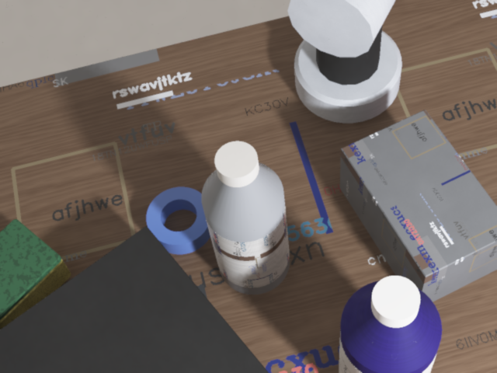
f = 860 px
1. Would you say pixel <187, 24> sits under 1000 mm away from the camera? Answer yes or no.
No.
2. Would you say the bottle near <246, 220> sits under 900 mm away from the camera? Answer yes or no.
Yes.
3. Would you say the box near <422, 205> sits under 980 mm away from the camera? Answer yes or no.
Yes.
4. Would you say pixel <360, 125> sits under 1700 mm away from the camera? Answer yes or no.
Yes.
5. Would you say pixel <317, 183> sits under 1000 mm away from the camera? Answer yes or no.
Yes.
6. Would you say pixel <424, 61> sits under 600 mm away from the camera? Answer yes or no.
No.
